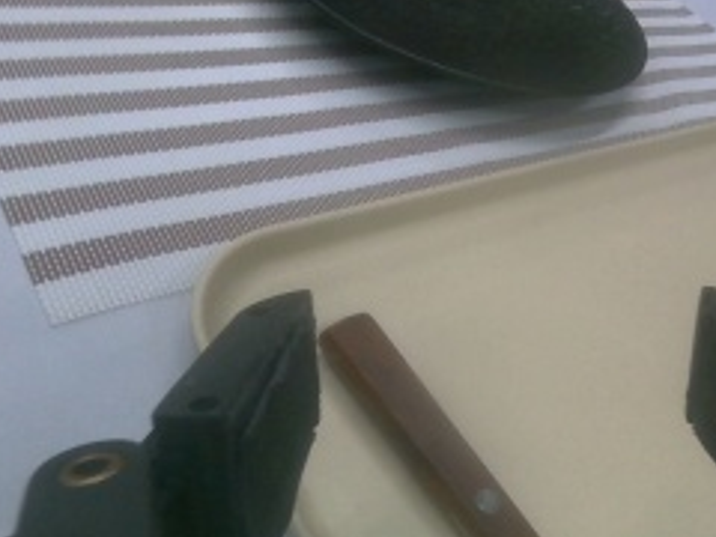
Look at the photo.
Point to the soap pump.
The camera can't see the soap pump from here.
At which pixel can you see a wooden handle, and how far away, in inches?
466,487, 6 inches
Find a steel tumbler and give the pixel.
I can't find the steel tumbler in this picture.
